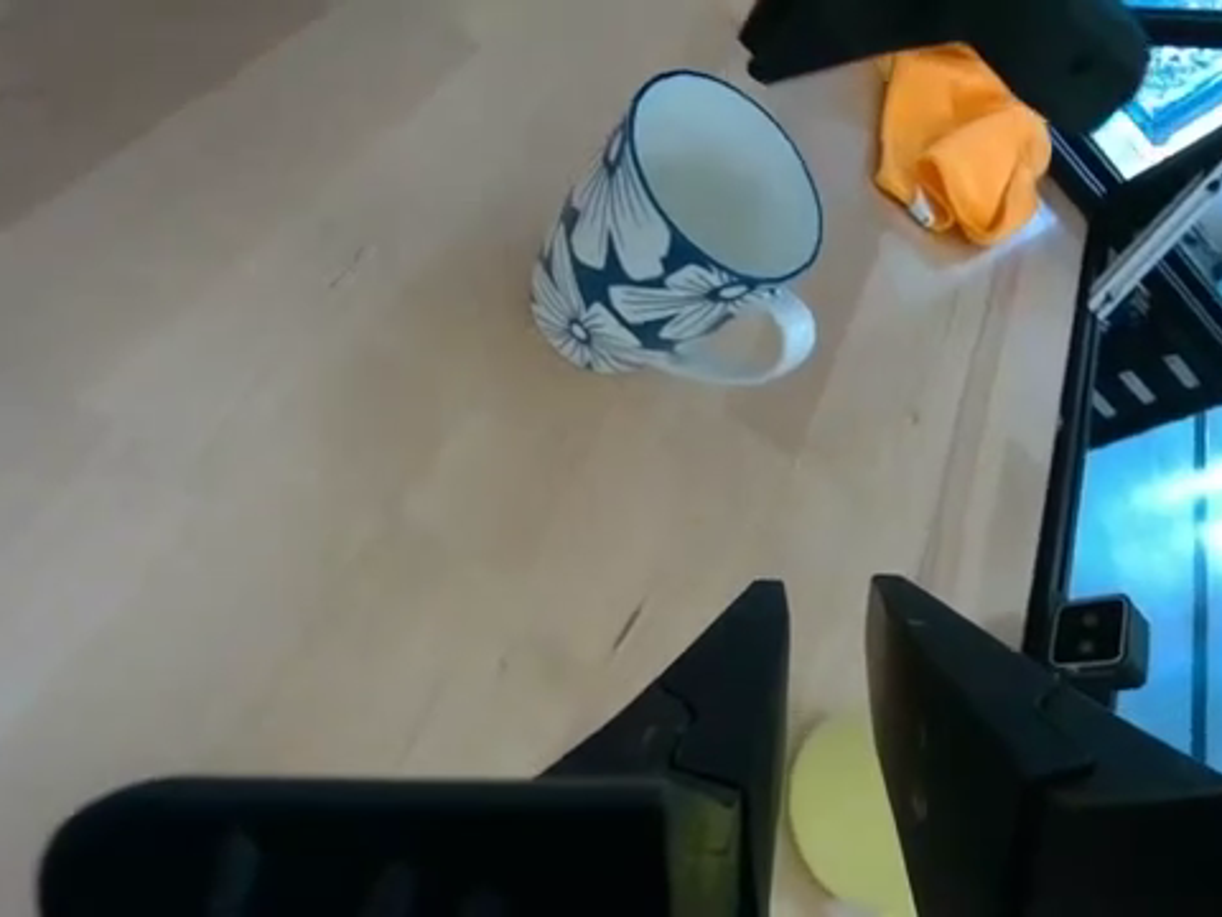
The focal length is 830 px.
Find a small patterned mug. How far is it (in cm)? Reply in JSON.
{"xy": [683, 243], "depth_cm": 26.9}
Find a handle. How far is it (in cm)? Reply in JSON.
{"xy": [693, 360], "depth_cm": 34.5}
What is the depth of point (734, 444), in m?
0.397
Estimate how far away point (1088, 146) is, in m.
0.710
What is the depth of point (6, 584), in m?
0.223
